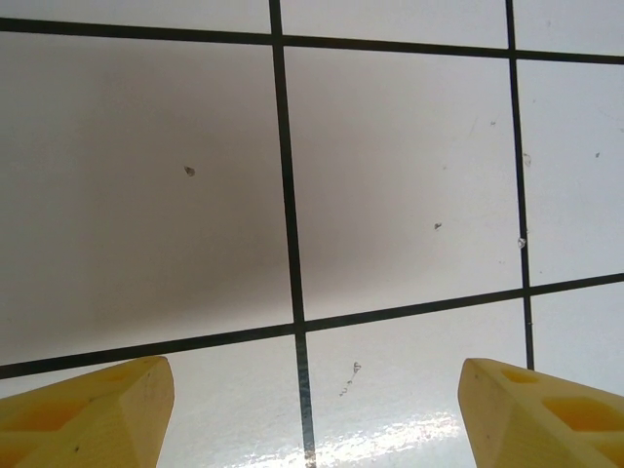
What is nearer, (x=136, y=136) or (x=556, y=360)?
(x=136, y=136)

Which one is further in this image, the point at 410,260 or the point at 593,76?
the point at 593,76

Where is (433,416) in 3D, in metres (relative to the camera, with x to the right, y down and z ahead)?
(0.048, 0.071, 0.151)

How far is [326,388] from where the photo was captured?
0.14 m

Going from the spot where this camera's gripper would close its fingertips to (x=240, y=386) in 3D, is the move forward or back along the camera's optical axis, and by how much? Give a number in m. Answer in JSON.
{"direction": "forward", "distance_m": 0.036}

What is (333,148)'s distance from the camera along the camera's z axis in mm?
138

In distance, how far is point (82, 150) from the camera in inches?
4.58

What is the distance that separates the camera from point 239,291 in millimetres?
130

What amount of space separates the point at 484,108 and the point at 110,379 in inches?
6.22

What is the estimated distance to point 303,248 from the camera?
0.14 metres

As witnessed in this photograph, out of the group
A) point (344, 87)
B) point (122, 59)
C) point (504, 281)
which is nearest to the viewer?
point (122, 59)

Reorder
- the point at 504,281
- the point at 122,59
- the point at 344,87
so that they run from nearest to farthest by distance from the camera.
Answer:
the point at 122,59 < the point at 344,87 < the point at 504,281

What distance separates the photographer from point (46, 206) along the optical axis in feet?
0.37

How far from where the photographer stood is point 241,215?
0.13 metres

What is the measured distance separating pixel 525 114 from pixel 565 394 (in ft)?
0.42

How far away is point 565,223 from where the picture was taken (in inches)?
6.61

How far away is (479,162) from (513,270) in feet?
0.16

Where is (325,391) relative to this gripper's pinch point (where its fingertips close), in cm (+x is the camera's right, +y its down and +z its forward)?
(0.4, 2.2, 4.5)

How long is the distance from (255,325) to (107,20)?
4.22 inches

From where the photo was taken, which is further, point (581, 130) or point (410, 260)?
point (581, 130)

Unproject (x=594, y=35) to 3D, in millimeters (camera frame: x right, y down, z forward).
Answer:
(127, -90, 171)

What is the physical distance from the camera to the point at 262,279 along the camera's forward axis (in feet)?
0.43

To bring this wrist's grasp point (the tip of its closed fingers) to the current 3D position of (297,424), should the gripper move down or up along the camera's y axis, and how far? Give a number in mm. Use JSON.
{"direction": "down", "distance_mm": 32}

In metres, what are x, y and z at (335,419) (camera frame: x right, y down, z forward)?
(0.009, 0.067, 0.140)

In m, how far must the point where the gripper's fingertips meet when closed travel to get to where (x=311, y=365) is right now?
0.04

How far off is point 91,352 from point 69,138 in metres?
0.07
